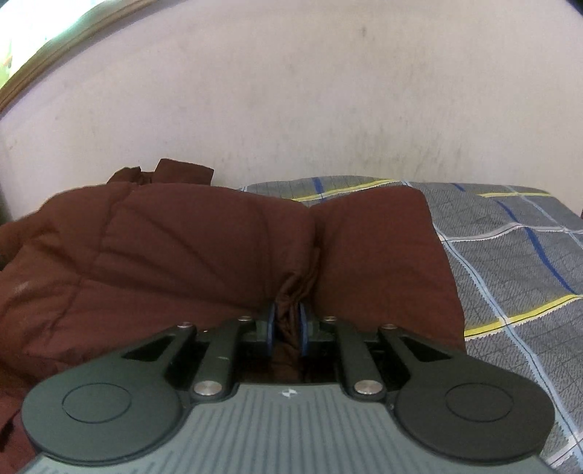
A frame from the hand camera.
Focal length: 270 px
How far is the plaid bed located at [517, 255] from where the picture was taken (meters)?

0.185

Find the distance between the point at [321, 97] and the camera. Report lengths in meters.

0.355

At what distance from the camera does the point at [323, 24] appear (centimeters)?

29.4

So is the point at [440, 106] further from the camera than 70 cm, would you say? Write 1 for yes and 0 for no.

0

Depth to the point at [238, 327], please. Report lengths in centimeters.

8.8

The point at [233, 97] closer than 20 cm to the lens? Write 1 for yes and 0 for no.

0

